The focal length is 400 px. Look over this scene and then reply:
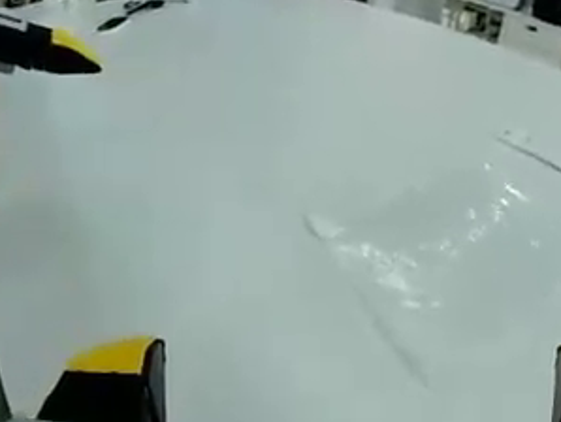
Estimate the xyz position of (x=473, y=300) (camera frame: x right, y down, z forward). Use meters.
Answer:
(0.136, 0.069, 0.258)

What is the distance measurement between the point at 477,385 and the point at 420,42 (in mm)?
871

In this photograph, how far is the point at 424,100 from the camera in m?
0.550

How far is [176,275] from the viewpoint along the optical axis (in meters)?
0.272

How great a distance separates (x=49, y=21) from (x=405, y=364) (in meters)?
1.158

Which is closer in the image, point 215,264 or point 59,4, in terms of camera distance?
point 215,264

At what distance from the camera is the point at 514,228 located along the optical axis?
31.9cm

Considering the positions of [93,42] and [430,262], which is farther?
[93,42]

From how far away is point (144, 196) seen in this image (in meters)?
0.340

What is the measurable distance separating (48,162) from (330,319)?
325mm

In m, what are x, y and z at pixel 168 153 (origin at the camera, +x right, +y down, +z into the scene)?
(-0.117, -0.056, 0.396)

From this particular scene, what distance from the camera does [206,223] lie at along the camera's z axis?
317mm

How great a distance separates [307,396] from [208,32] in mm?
770

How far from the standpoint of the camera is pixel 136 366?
0.295 ft

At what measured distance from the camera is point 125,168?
0.371m

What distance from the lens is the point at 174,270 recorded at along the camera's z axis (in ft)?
0.907

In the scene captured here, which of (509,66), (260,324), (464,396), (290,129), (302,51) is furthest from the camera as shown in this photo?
(509,66)

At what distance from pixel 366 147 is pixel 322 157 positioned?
5.5 cm

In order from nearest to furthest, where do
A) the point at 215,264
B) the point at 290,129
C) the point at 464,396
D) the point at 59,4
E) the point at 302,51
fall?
the point at 464,396 → the point at 215,264 → the point at 290,129 → the point at 302,51 → the point at 59,4

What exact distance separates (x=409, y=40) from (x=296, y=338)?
85.3 centimetres

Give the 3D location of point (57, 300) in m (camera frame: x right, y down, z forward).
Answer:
(-0.158, 0.066, 0.243)

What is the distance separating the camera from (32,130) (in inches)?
16.59

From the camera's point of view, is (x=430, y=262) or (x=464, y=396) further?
(x=430, y=262)
